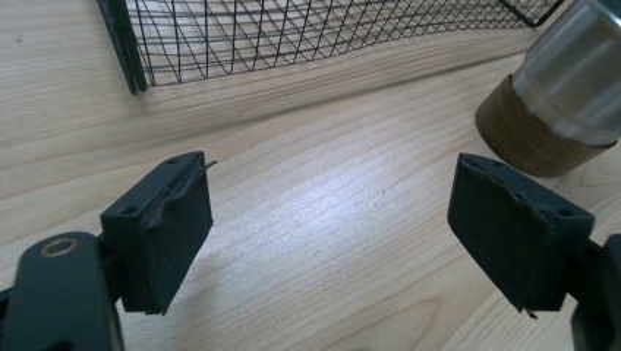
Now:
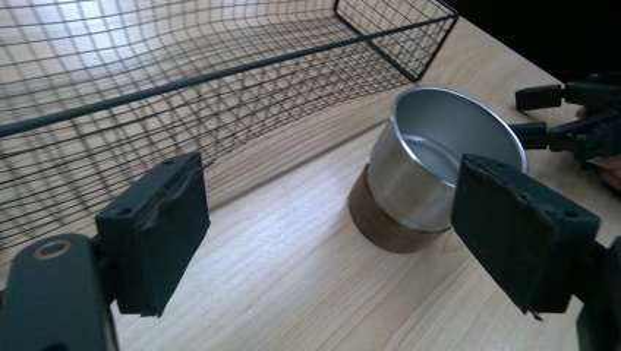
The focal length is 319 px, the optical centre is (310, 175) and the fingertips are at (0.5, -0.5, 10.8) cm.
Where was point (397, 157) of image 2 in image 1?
[595, 35]
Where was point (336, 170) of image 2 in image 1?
[460, 89]
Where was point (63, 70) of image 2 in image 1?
out of view
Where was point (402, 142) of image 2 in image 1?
[609, 15]
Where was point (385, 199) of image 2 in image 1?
[549, 98]
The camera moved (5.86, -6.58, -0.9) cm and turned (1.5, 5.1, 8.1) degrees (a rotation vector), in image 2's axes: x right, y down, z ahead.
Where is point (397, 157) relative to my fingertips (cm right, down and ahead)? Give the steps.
Same point in image 1: (595, 35)
Lens distortion: small
Without the rotation = (595, 35) rotated by (-1.5, -5.1, -8.1) degrees = (525, 20)
Shift in y = 20 − 157 = -137 px
Pixels from centre = 20 − 175 = -155 px
Depth = (focal length × move down − pixels from centre × move ahead) / shift = (319 × (-6.58) − (-155) × (-0.9)) / (-137) = (-2099.02 − 139.5) / (-137) = -2238.52 / (-137) = 16.3 cm
Right of the camera = (x − centre x) × depth / focal length = (397 − 310) × 16.3 / 319 = 4.4 cm
Down from the camera = (y − centre y) × depth / focal length = (157 − 175) × 16.3 / 319 = -0.9 cm
From the fingertips = (right, down, depth) − fingertips = (4.4, -0.9, 16.3) − (0.5, -0.5, 10.8) = (3.9, -0.4, 5.5) cm
Would closing now pinch that exact spot? no
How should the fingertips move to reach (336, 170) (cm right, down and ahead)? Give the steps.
Same point in image 1: (460, 89)
Lens distortion: small
Without the rotation = (460, 89) rotated by (-1.5, -5.1, -8.1) degrees = (414, 83)
Shift in y = 83 − 170 = -87 px
Pixels from centre = 83 − 175 = -92 px
Depth = (focal length × move down − pixels from centre × move ahead) / shift = (319 × (-6.58) − (-92) × (-0.9)) / (-87) = (-2099.02 − 82.8) / (-87) = -2181.82 / (-87) = 25.1 cm
Right of the camera = (x − centre x) × depth / focal length = (336 − 310) × 25.1 / 319 = 2.0 cm
Down from the camera = (y − centre y) × depth / focal length = (170 − 175) × 25.1 / 319 = -0.4 cm
From the fingertips = (right, down, depth) − fingertips = (2.0, -0.4, 25.1) − (0.5, -0.5, 10.8) = (1.5, 0.1, 14.3) cm
Would closing now pinch that exact spot? no
